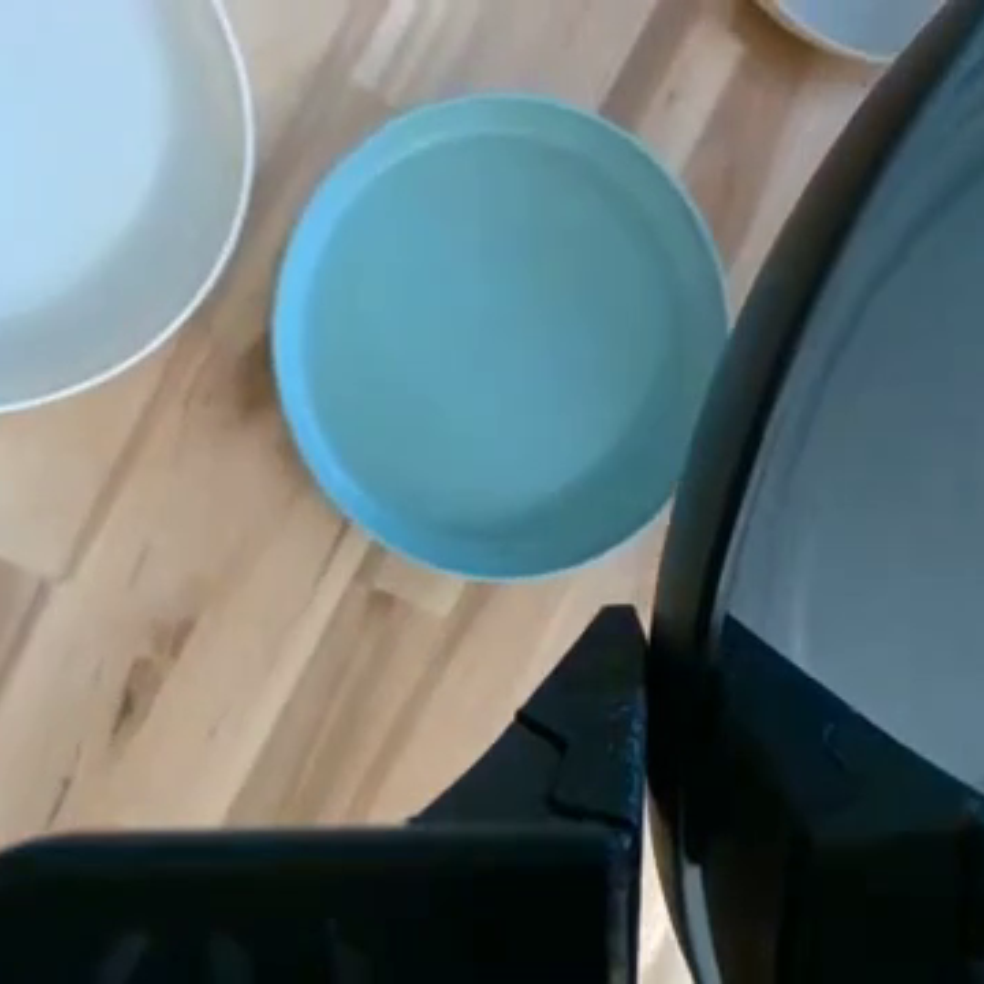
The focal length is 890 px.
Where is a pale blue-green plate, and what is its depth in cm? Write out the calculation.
Pixel: (501, 323)
Edge pixels: (417, 558), (568, 107)
Size in the image = √((568 − 417)² + (558 − 107)²) = 476 px
Physical size ≈ 18.6 cm
Depth = focal length × physical size ÷ size in the image = 890 × 18.6 ÷ 476 = 34.8 cm
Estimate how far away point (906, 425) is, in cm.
13.8
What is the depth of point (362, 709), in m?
0.360
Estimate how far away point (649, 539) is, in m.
0.401
